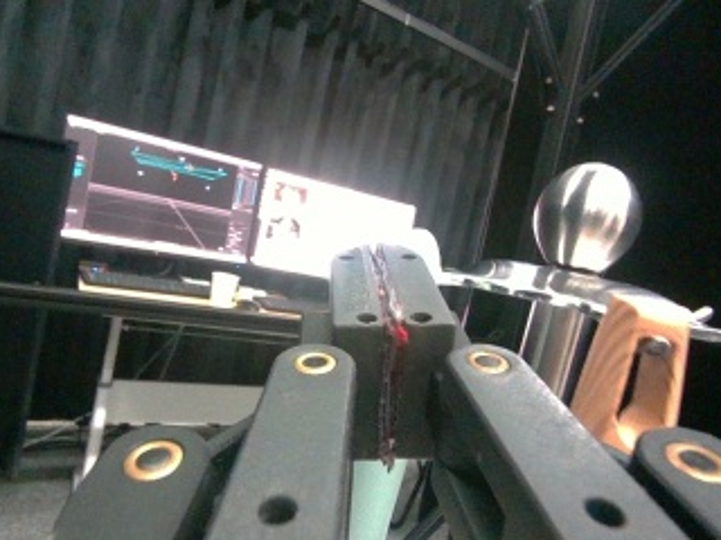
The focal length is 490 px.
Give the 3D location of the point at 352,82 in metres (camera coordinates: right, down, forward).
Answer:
(-0.039, -0.853, 2.222)

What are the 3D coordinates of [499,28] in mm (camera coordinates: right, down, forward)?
(716, -1261, 2594)

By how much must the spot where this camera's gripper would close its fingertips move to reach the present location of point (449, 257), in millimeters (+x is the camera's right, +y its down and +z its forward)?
(465, -68, 2529)

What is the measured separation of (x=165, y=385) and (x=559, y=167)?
145.0 cm

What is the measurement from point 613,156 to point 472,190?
47.62 inches

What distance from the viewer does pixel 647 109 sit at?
1.386 metres

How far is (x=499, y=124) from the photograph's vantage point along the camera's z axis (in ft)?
8.830

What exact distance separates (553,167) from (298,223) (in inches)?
33.35

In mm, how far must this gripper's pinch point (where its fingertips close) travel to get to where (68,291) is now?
1008

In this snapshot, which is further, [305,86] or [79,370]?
[305,86]

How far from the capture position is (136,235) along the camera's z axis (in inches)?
57.40

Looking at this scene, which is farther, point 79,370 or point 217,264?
point 79,370

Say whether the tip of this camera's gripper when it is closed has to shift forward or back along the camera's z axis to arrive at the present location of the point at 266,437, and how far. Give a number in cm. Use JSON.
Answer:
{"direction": "back", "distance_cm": 5.5}

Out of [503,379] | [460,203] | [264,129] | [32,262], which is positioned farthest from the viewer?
[460,203]

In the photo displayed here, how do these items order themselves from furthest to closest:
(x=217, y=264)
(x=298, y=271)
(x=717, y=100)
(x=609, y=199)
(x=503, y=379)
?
(x=298, y=271), (x=217, y=264), (x=717, y=100), (x=609, y=199), (x=503, y=379)

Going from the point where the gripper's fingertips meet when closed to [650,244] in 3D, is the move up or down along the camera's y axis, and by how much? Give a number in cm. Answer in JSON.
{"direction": "up", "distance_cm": 7.0}

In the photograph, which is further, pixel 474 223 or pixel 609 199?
pixel 474 223

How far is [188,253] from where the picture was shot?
5.085 ft

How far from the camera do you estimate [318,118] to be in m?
2.166

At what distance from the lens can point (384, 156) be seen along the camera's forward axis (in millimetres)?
2343

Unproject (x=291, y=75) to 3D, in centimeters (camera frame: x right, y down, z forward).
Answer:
(-29.5, -82.9, 206.7)

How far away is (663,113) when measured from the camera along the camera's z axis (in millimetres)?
1348

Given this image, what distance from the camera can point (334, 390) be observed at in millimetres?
66

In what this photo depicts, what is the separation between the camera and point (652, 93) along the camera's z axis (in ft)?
4.527

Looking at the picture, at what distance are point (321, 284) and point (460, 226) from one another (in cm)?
103.0

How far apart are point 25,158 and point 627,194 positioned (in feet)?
5.364

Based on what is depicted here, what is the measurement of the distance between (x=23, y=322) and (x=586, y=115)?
180.2cm
